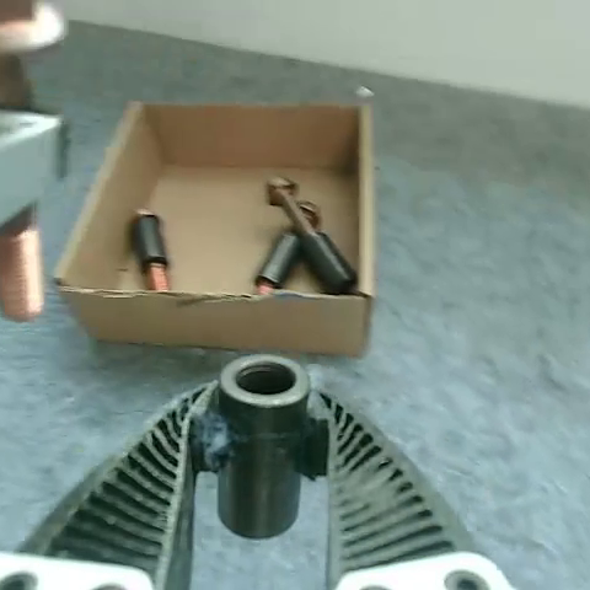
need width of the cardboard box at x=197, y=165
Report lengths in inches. 6.0
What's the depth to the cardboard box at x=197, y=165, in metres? 0.390
